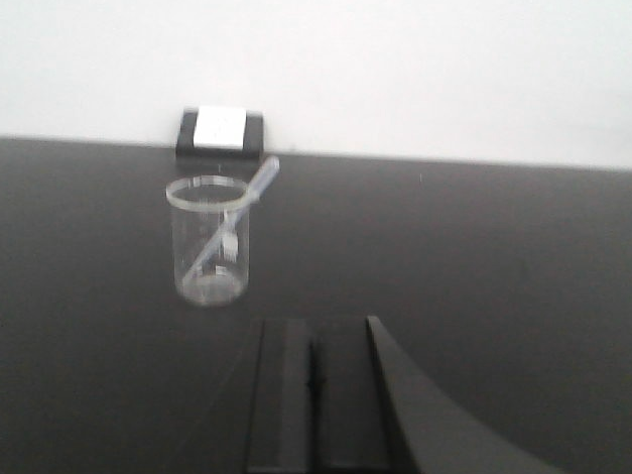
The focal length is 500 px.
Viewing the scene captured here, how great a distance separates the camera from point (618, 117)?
3.034 ft

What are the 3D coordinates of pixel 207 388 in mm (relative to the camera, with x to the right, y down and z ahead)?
(-75, 105, 349)

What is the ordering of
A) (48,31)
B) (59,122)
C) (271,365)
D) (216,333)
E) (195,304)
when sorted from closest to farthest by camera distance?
(271,365) < (216,333) < (195,304) < (48,31) < (59,122)

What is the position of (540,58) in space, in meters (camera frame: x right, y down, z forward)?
(0.395, -0.313, 0.874)

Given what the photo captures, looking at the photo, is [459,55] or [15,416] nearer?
[15,416]

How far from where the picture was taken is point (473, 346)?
411mm

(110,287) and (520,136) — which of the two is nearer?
(110,287)

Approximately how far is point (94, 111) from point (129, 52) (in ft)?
0.421

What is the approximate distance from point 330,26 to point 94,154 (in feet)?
1.509

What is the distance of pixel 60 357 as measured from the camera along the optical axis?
0.371 metres

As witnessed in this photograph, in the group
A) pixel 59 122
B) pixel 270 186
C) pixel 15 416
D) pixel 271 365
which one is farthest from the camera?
pixel 59 122

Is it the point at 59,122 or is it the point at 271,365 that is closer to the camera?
the point at 271,365

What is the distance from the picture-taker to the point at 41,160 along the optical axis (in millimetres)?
802

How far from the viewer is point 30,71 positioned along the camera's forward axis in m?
0.868

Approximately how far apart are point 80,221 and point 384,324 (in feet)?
1.279

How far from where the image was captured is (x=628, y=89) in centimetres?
90.2

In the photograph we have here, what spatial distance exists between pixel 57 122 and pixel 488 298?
0.811m

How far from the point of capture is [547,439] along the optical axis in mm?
326

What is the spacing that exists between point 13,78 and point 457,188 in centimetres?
78.9

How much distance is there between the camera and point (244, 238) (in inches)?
17.79

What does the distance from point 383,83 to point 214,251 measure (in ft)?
1.910

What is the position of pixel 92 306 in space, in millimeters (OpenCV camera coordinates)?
(-193, 60, 434)

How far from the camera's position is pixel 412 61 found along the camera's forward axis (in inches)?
34.32
